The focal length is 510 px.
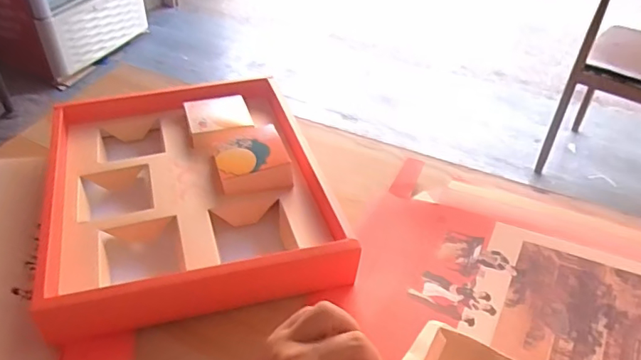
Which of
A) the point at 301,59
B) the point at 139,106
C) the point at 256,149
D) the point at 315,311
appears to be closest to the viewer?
the point at 315,311

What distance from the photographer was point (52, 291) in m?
0.480

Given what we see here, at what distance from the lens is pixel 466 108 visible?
2.301 m

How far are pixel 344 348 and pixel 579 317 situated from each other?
0.299 m

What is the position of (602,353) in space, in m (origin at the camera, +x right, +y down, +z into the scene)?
(0.262, 0.163, 0.508)

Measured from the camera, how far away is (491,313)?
547 mm

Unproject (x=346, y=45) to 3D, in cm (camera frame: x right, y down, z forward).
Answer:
(13.1, -71.8, 275.3)

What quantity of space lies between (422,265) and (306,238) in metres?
0.134

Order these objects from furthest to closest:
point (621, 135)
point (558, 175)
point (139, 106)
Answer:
point (621, 135), point (558, 175), point (139, 106)

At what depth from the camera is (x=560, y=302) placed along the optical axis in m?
0.549

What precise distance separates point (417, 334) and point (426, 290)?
0.192 ft

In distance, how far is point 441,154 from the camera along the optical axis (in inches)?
80.78

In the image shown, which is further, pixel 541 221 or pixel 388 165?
pixel 388 165

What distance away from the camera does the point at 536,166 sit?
1957 millimetres

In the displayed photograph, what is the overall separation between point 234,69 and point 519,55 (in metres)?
1.429

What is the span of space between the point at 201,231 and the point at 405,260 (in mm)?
235

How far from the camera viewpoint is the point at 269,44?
272.1 cm

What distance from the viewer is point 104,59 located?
2.485 m

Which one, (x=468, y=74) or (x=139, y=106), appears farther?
(x=468, y=74)

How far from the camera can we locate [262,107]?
739mm

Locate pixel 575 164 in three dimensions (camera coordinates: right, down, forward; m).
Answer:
(0.928, -0.058, 1.987)

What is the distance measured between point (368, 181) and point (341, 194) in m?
0.047
